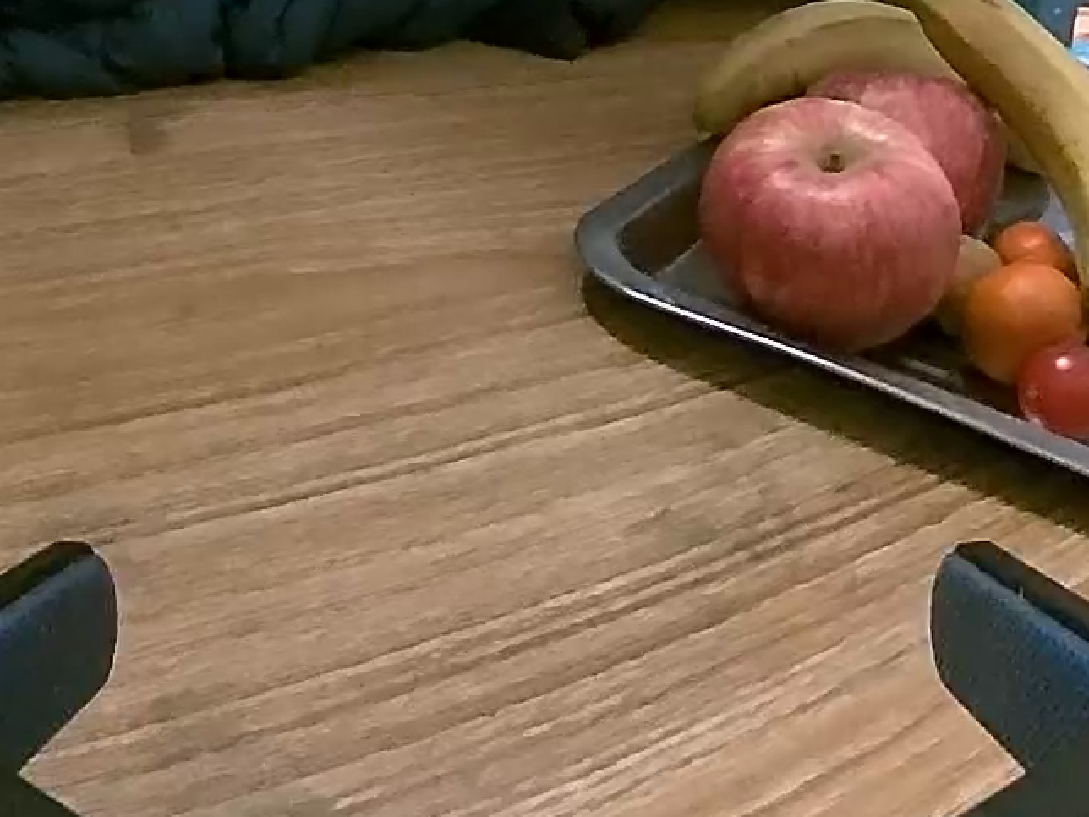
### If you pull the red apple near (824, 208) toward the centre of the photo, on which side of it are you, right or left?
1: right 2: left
2

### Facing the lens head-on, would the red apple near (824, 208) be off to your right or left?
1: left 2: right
1

